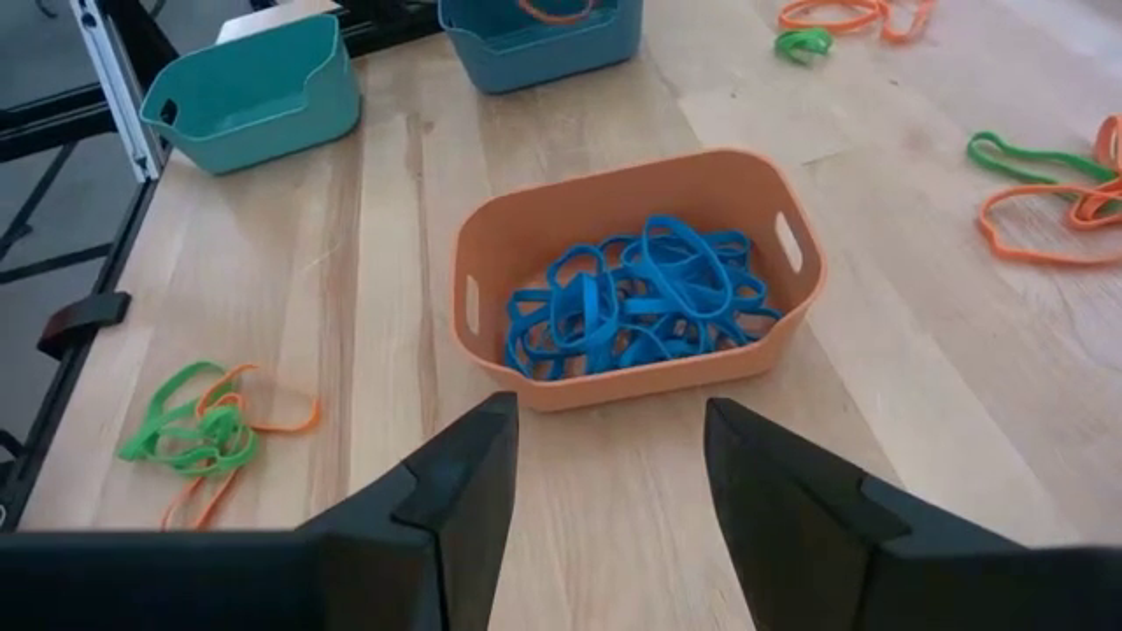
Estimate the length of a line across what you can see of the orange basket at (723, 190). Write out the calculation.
Actual size ≈ 10.9 cm
Edge pixels: (613, 172), (659, 392)
Size in pixels = √((659 - 613)² + (392 - 172)²) = 225 px
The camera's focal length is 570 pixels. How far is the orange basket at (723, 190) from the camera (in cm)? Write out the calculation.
Depth = focal length · actual size / size in pixels = 570 · 10.9 / 225 = 27.6 cm
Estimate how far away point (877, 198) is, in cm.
31.2
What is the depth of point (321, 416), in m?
0.297
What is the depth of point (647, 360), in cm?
25.4
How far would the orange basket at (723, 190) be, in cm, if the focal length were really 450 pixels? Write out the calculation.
Depth = focal length · actual size / size in pixels = 450 · 10.9 / 225 = 21.8 cm
